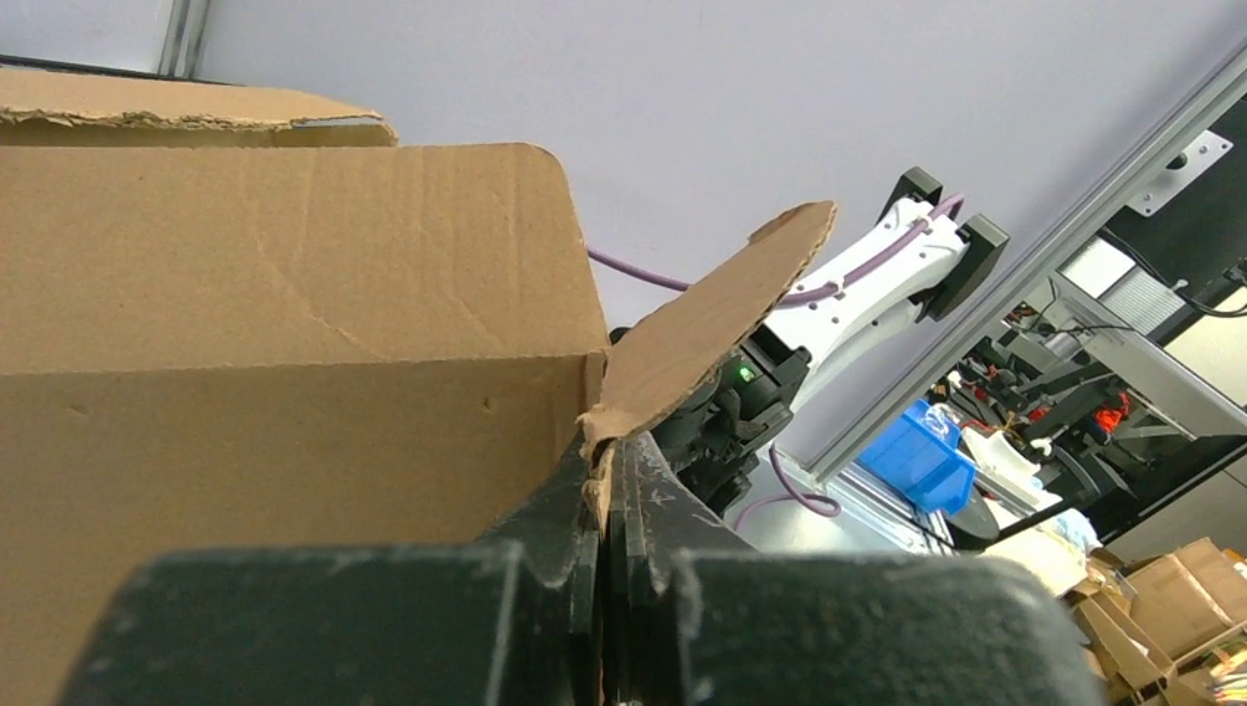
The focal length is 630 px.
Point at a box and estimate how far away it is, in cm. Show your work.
Position in the image: (1188, 606)
Edge pixels: (1164, 555), (1211, 638)
Size in the image = sqrt((1211 - 1164)^2 + (638 - 555)^2) = 95 px
Actual size ≈ 46.6 cm
Depth = focal length * actual size / size in the image = 630 * 46.6 / 95 = 309.0 cm
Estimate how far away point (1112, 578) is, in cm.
336.9
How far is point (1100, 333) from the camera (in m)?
0.938
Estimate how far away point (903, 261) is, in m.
0.463
